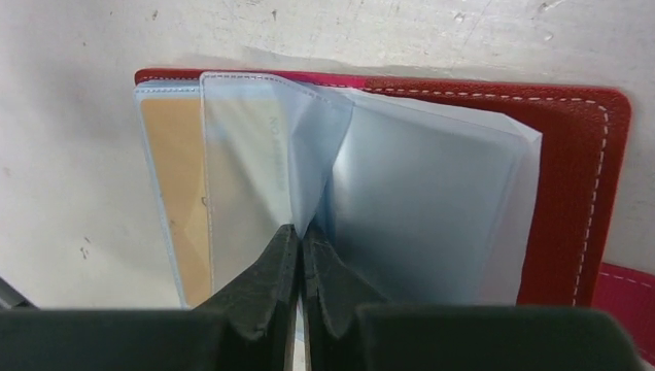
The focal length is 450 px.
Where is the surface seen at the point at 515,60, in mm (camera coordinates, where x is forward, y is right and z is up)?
(102, 42, 28)

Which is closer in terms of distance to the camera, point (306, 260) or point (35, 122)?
point (306, 260)

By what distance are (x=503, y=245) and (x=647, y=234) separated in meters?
0.030

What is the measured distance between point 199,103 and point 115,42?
6.3 centimetres

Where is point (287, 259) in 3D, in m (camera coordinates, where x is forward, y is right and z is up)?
(0.108, -0.010, -0.018)

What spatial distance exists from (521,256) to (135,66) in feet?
0.506

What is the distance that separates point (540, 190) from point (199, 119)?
0.335 feet

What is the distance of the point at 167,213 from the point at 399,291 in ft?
0.306

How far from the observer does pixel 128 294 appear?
0.849ft

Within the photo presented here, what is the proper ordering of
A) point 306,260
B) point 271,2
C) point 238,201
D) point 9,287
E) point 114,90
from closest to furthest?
point 306,260, point 271,2, point 238,201, point 114,90, point 9,287

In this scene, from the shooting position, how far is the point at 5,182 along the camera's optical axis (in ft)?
0.981

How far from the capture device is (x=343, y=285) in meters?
0.091

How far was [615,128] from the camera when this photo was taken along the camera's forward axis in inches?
3.76

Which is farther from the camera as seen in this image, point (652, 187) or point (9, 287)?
point (9, 287)

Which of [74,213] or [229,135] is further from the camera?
[74,213]

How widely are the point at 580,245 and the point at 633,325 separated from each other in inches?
0.95

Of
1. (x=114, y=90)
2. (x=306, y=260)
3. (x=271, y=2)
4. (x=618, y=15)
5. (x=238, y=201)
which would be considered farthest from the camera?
(x=114, y=90)

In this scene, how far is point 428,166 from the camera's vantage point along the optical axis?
0.359ft

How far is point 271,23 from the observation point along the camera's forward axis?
13.3 cm

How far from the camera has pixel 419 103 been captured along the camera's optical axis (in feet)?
0.369

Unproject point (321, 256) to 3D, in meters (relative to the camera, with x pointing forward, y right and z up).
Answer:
(0.111, -0.002, -0.017)

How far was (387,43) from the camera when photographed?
0.382 ft

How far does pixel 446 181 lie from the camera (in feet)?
0.355
